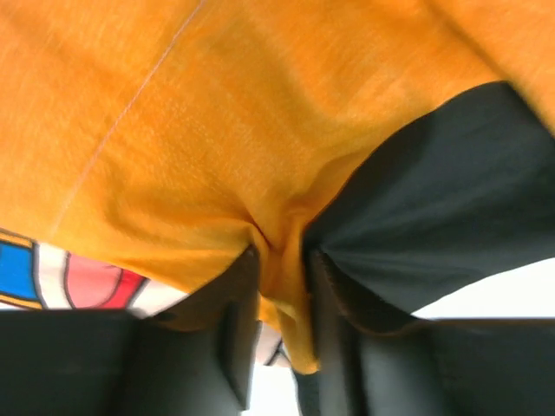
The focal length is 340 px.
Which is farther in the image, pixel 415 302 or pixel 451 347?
pixel 415 302

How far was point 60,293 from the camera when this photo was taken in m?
0.148

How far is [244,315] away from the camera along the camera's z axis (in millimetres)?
85

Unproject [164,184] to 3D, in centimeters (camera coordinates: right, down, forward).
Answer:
(-4.2, -0.9, 12.1)

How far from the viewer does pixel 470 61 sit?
10.8 centimetres

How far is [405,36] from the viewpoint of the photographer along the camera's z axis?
0.349 ft

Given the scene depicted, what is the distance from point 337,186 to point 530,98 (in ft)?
0.226

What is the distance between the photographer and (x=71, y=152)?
0.114 m

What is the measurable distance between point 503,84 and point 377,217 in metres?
0.060

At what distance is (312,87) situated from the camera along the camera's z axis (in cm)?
10.9

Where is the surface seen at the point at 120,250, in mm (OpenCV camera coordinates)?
(-61, 16, 128)

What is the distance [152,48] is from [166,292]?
0.097 meters

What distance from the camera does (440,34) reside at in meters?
0.106

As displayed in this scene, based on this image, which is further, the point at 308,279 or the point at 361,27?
the point at 308,279

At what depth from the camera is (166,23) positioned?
0.103 meters

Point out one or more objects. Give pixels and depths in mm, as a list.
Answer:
- orange cloth (217, 113): 114 mm

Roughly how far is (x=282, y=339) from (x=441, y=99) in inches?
4.62

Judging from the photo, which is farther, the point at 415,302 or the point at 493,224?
the point at 415,302
